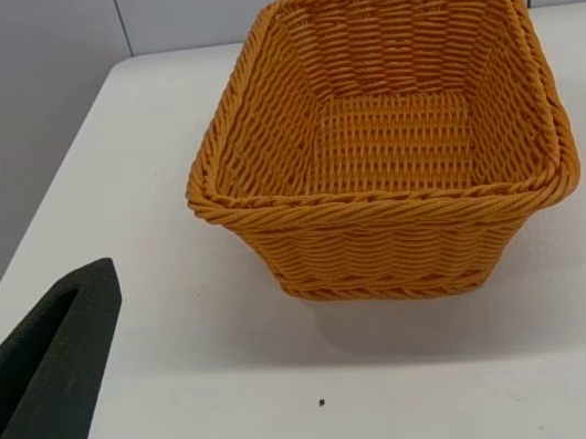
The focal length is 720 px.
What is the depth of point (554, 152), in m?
0.353
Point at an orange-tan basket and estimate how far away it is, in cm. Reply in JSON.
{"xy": [388, 135], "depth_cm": 54.1}
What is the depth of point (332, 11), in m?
0.541
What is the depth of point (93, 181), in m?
0.550
